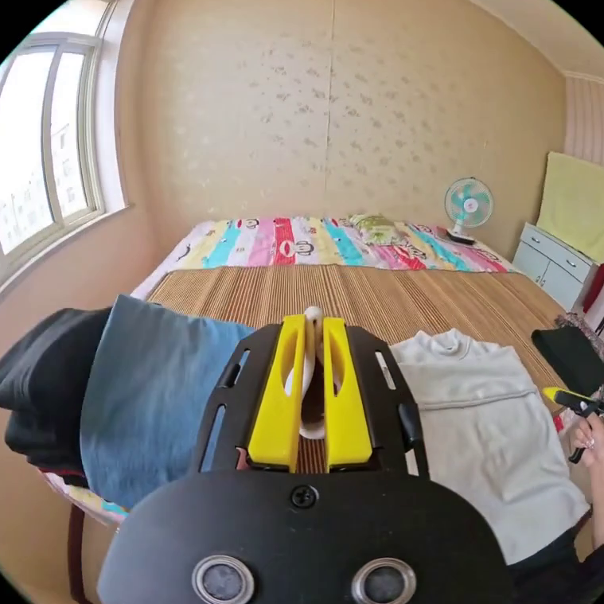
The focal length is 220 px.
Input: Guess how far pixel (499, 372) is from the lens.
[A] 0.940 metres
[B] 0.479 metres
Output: [B] 0.479 metres
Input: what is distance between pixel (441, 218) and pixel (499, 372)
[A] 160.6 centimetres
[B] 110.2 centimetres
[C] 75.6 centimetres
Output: [A] 160.6 centimetres
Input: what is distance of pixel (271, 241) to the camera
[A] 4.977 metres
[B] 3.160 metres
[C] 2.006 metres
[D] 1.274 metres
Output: [D] 1.274 metres
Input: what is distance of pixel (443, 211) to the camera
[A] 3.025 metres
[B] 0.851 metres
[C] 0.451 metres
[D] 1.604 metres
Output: [D] 1.604 metres
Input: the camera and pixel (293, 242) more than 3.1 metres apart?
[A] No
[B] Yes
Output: [A] No
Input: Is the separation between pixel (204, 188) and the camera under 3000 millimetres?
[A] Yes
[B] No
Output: [A] Yes
